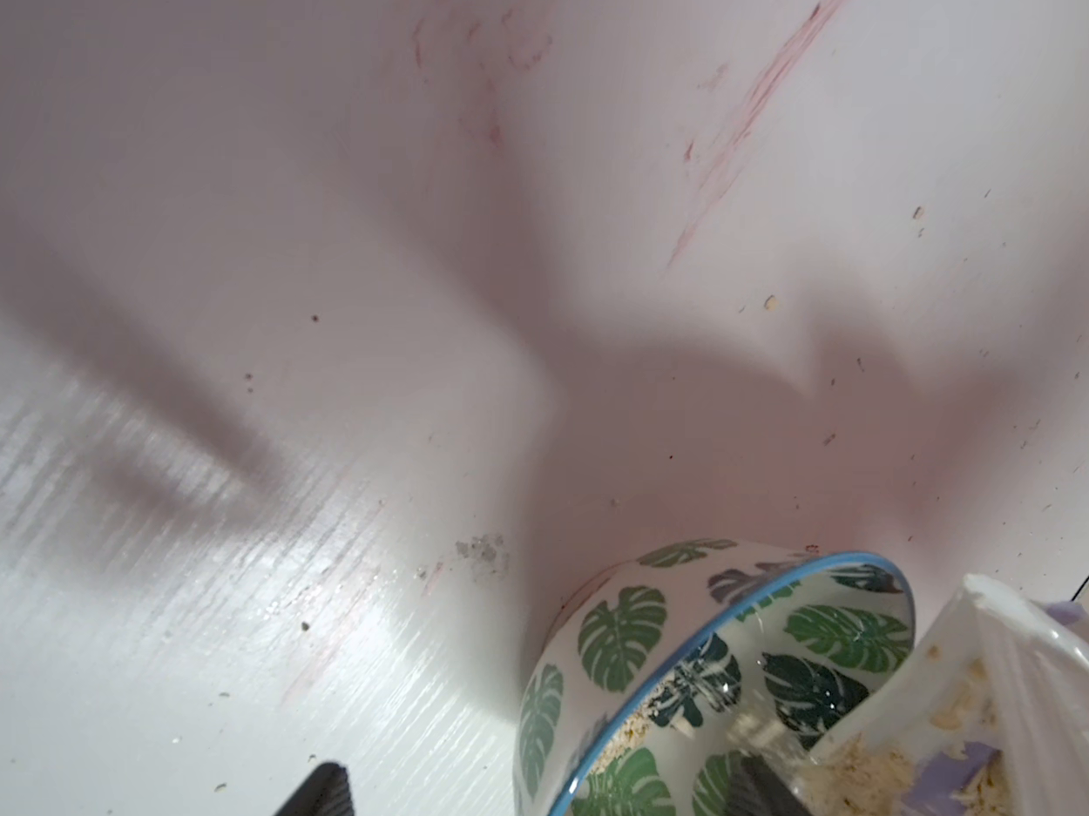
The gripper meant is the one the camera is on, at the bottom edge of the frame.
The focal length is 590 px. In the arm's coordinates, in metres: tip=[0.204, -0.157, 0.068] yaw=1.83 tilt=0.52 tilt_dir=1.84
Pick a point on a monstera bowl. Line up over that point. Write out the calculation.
Monstera bowl: at (676, 660)
Going straight down, the gripper lands at: (420, 583)
Gap right in the image ~ 0.030 m
Gap up in the image ~ 0.010 m (measured in the arm's xy plane; from this camera angle, the point appears below the landing spot)
Image right, in the arm's axes = (cos(yaw), sin(yaw)) = (cos(1.83), sin(1.83)) = (-0.256, 0.967)
Image up, in the arm's axes = (-sin(yaw), cos(yaw)) = (-0.967, -0.256)
Move = gap right * image right + gap up * image up = 0.030 * (-0.256, 0.967) + 0.010 * (-0.967, -0.256) = (-0.017, 0.026) m
New position = tip + move = (0.204, -0.157) + (-0.017, 0.026) = (0.187, -0.131) m
Distance to move = sqrt((-0.017)**2 + 0.026**2) = 0.031 m
Lined up to begin with (within 0.02 m)? 0.031 >= 0.02, so no
